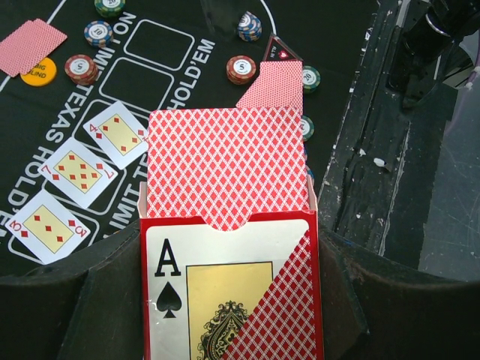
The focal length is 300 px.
The yellow marker — how wide is it in reality? Answer: 46 mm
Checking: how far is the playing card located at x=121, y=135 from my camera right now? Answer: 409 mm
What distance separates the yellow marker from the camera? Answer: 421 mm
